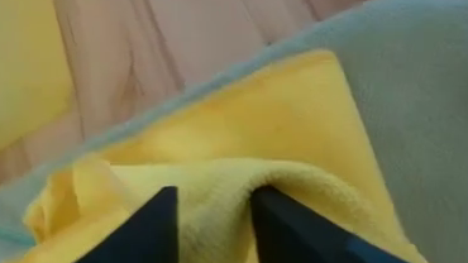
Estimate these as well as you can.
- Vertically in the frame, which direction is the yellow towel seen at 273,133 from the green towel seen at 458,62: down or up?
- Down
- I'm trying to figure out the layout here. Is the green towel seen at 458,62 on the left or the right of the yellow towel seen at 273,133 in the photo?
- Right
